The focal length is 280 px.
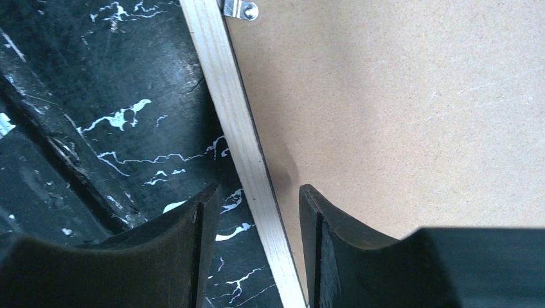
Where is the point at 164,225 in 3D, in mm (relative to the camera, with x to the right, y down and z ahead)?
(-34, 21, 86)

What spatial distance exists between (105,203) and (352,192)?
0.509 feet

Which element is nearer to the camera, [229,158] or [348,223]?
[348,223]

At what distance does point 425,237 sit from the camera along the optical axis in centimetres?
3.4

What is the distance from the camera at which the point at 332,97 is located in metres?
0.145

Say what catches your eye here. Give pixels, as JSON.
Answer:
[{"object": "small metal clip", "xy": [241, 9]}]

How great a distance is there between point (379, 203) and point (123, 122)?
15.9 cm

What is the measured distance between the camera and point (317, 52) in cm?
13.6

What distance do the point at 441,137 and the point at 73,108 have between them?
0.669ft

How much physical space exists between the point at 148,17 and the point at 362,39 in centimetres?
10.4

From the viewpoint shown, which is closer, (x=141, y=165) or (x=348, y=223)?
(x=348, y=223)

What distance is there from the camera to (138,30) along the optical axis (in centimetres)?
13.5

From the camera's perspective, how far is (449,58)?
0.463ft

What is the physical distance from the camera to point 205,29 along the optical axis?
124 mm

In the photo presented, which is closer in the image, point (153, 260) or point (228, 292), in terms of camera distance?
point (153, 260)

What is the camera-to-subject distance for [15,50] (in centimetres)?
13.4

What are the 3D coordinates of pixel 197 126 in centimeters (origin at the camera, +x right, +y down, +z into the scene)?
(-4.2, -1.7, 15.6)

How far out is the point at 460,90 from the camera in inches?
5.82
